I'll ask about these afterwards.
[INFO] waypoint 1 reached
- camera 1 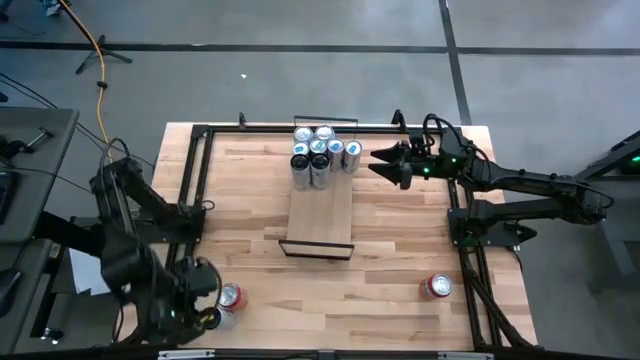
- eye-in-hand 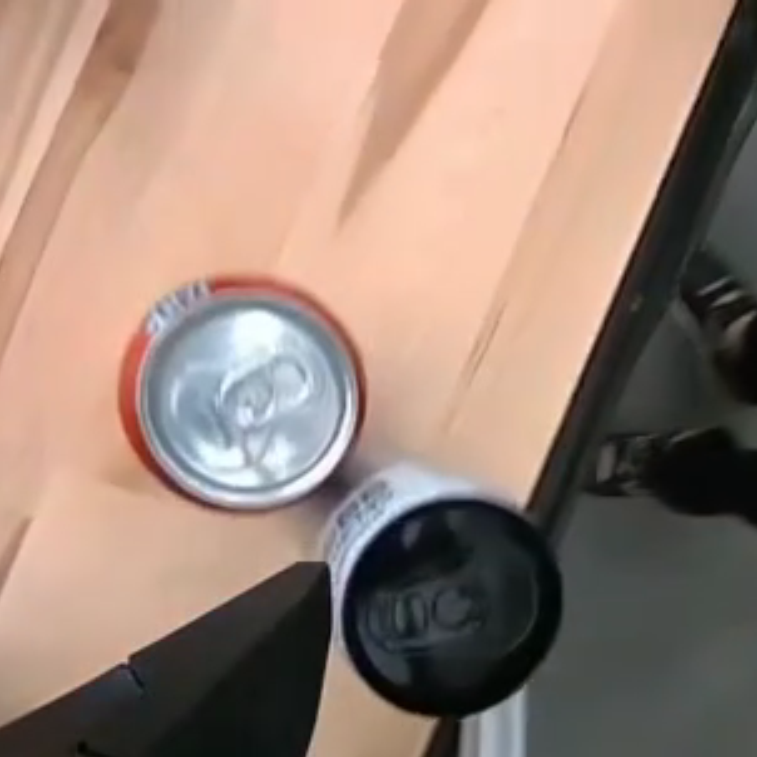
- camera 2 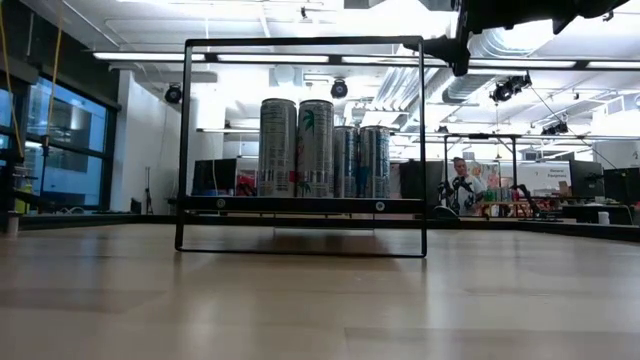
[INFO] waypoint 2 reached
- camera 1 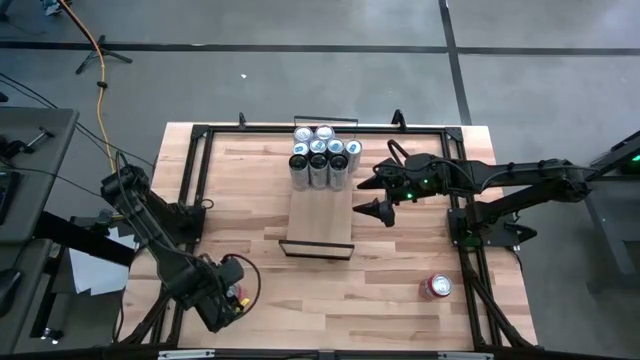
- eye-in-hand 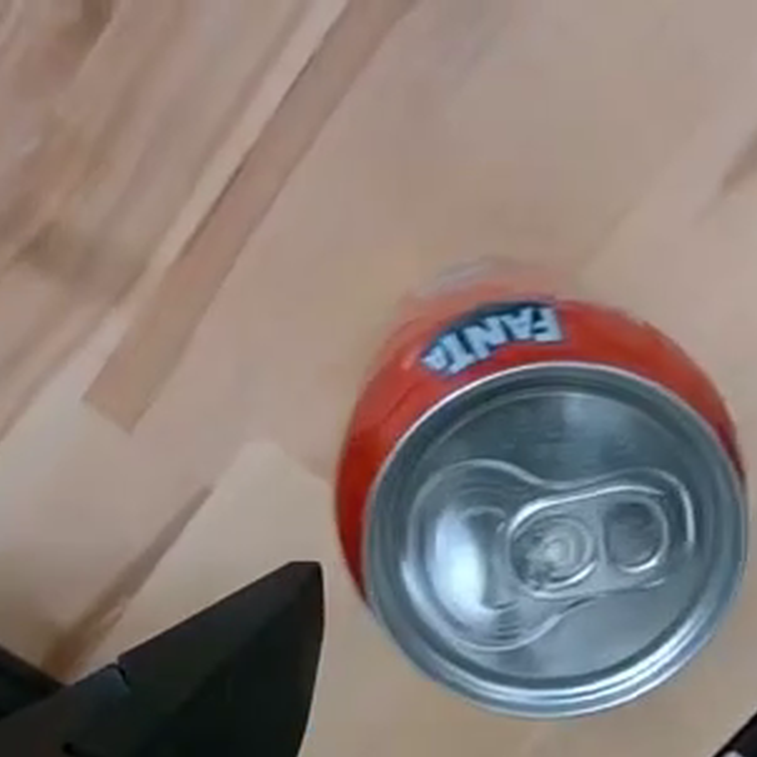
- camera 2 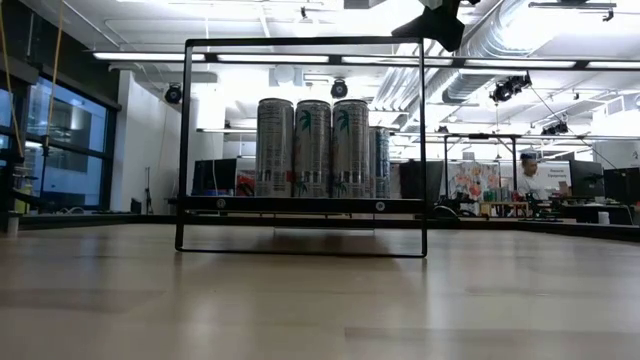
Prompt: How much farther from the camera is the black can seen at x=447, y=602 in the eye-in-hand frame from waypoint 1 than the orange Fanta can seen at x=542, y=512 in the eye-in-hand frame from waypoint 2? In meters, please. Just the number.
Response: 0.084

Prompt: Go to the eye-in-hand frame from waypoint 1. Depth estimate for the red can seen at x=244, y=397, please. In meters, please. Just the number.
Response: 0.204

